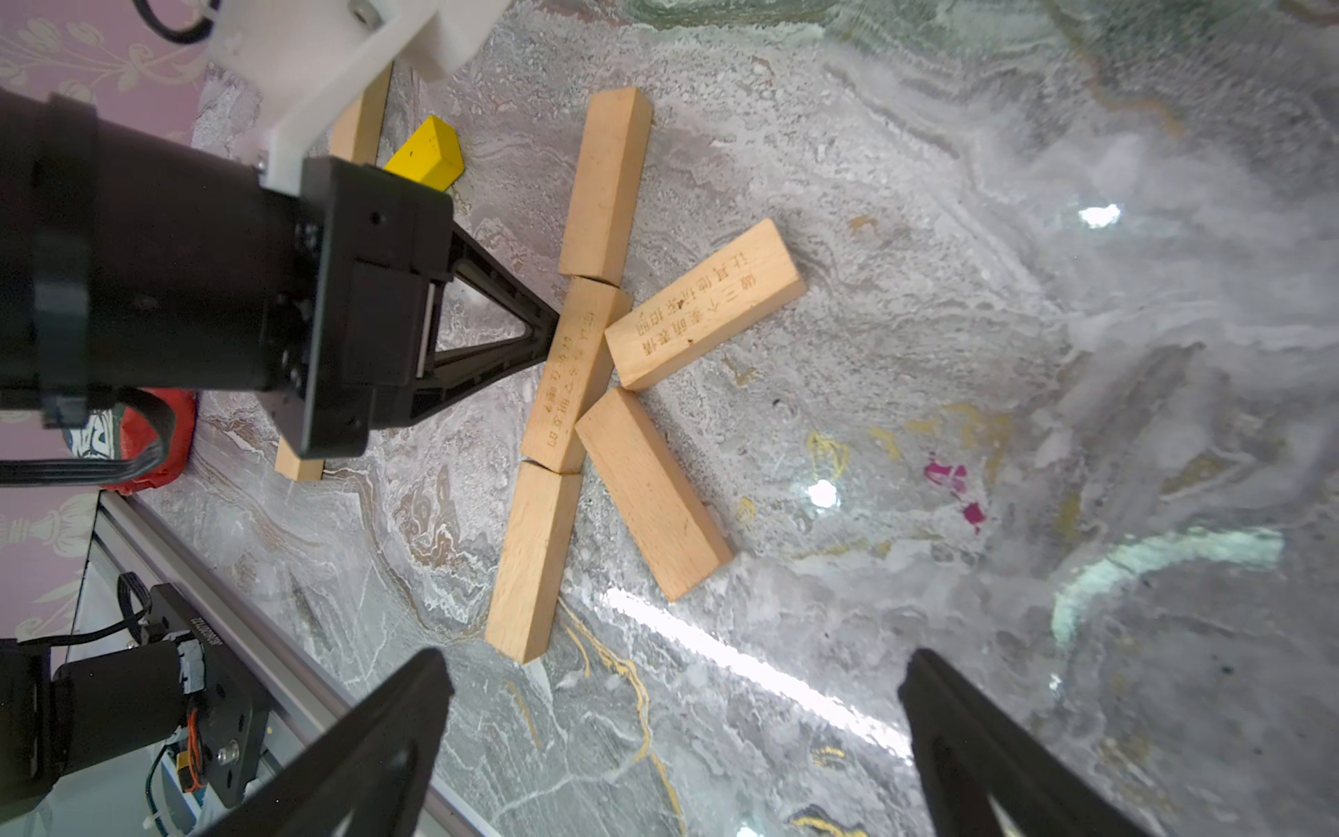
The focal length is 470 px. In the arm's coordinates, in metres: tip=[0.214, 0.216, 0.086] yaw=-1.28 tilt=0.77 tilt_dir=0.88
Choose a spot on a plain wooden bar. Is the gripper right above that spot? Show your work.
Plain wooden bar: pixel (579, 367)
Going straight down, the gripper lands at: (776, 600)
Gap right in the picture ≈ -0.076 m
Gap up in the picture ≈ 0.080 m
Picture right, in the arm's axes = (cos(yaw), sin(yaw)) = (cos(-1.28), sin(-1.28)) = (0.287, -0.958)
Picture up, in the arm's axes = (-sin(yaw), cos(yaw)) = (0.958, 0.287)
Move = gap right × picture right + gap up × picture up = -0.076 × (0.287, -0.958) + 0.080 × (0.958, 0.287) = (0.055, 0.096) m
New position = tip + move = (0.214, 0.216) + (0.055, 0.096) = (0.269, 0.312) m
Distance to move = √(0.055² + 0.096²) = 0.111 m
Lined up (within 0.02 m)? 0.111 ≥ 0.02, so no
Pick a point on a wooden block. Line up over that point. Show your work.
Wooden block: pixel (667, 518)
Going straight down, the gripper lands at: (776, 600)
Gap right in the picture ≈ -0.036 m
Gap up in the picture ≈ 0.025 m
Picture right, in the arm's axes = (cos(yaw), sin(yaw)) = (cos(-1.28), sin(-1.28)) = (0.287, -0.958)
Picture up, in the arm's axes = (-sin(yaw), cos(yaw)) = (0.958, 0.287)
Move = gap right × picture right + gap up × picture up = -0.036 × (0.287, -0.958) + 0.025 × (0.958, 0.287) = (0.014, 0.042) m
New position = tip + move = (0.214, 0.216) + (0.014, 0.042) = (0.228, 0.258) m
Distance to move = √(0.014² + 0.042²) = 0.044 m
Lined up before moving (within 0.02 m)? 0.044 ≥ 0.02, so no
